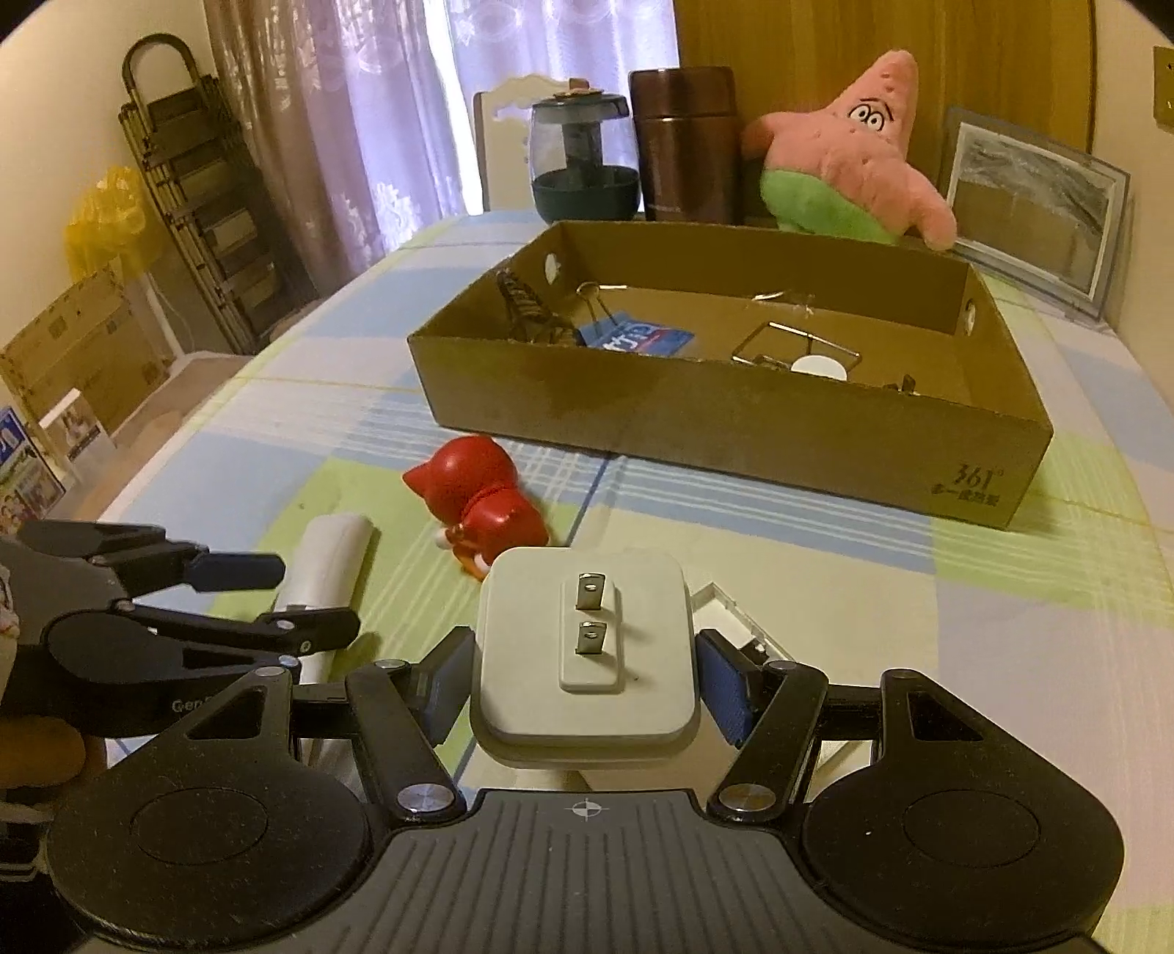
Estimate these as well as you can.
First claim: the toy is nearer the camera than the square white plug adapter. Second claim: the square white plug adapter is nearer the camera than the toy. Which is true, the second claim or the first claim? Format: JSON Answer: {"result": "the second claim"}
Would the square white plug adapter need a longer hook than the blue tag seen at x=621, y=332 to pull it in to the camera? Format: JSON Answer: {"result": "no"}
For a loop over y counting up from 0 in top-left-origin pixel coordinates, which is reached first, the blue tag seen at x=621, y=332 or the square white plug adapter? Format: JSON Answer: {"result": "the blue tag"}
